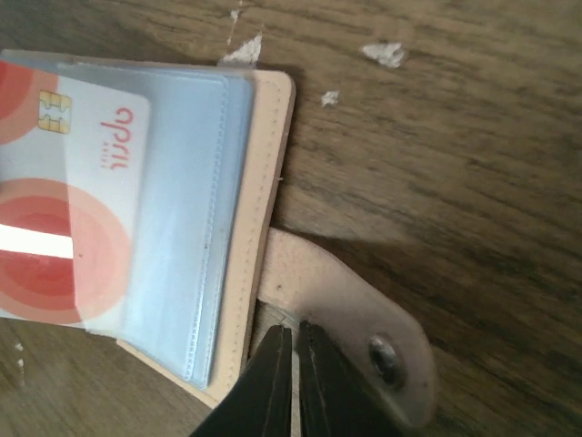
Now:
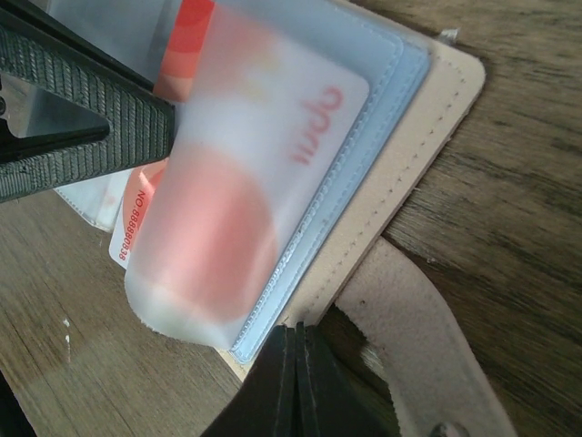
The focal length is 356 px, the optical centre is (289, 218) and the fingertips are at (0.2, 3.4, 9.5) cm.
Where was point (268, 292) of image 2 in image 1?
[199, 311]
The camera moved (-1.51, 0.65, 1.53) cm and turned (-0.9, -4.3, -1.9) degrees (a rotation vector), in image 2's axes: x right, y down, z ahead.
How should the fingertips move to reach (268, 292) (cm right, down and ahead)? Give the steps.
Same point in image 1: (199, 311)
Lens distortion: small
Corrected for the turn = (199, 311) rotated by (0.9, 4.3, 1.9) degrees = (224, 301)
Shift in x = 224 - 268 = -44 px
Pixels from centre = 224 - 289 = -65 px
Depth = (focal length * move right - pixels from centre * move ahead) / shift = (356 * (-1.51) - (-65) * 1.53) / (-44) = (-537.56 - (-99.45)) / (-44) = -438.11 / (-44) = 10.0 cm
Right of the camera = (x - centre x) * depth / focal length = (268 - 289) * 10.0 / 356 = -0.6 cm
Down from the camera = (y - centre y) * depth / focal length = (292 - 218) * 10.0 / 356 = 2.1 cm
From the fingertips = (right, down, depth) - fingertips = (-0.6, 2.1, 10.0) - (0.2, 3.4, 9.5) = (-0.8, -1.3, 0.5) cm
Between the fingers? maybe
